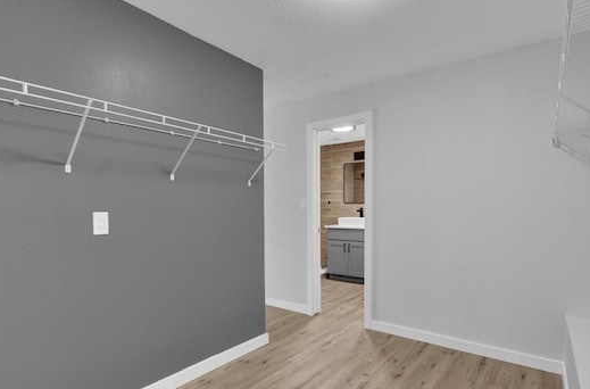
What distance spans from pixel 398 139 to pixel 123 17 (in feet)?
7.58

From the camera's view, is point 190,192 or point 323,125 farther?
point 323,125

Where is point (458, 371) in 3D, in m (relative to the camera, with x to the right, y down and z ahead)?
(1.16, 1.25, 2.56)

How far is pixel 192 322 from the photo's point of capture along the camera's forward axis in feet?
7.87

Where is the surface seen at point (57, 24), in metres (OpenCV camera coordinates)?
(-1.17, -0.83, 1.79)

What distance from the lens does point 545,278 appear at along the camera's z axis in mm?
2614

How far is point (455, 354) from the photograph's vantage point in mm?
2855

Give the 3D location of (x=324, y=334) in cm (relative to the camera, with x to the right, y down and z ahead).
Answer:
(27, 128, 327)

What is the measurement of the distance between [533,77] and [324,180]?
13.2 ft

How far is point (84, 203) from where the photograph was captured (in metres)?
1.86

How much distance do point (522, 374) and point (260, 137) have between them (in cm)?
258

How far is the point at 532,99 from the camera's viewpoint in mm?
2695

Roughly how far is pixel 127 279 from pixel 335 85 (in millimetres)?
2504

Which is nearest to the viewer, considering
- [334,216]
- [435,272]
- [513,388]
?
[513,388]

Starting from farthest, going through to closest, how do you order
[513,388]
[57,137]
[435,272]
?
[435,272] > [513,388] > [57,137]

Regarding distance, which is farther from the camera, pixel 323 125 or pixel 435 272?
pixel 323 125

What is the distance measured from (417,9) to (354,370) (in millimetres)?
2390

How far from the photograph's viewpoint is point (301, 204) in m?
3.94

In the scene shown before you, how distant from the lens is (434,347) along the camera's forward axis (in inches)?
118

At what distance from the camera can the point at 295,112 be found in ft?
13.3

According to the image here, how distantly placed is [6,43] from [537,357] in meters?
3.68

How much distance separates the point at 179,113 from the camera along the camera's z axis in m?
2.37

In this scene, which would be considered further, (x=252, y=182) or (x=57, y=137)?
(x=252, y=182)
